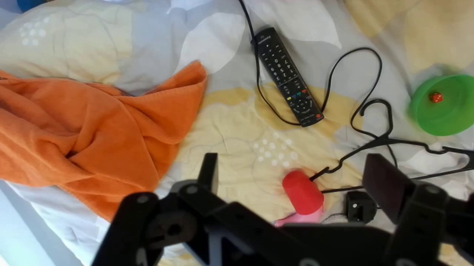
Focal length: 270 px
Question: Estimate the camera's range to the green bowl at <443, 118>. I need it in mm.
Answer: It's about 539 mm away.

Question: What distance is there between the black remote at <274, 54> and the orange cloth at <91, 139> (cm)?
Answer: Best guess: 38 cm.

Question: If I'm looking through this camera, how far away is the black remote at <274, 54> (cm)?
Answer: 50 cm from the camera.

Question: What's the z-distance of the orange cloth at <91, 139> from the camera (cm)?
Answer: 51 cm, roughly.

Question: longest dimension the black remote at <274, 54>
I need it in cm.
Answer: Maybe 21 cm.

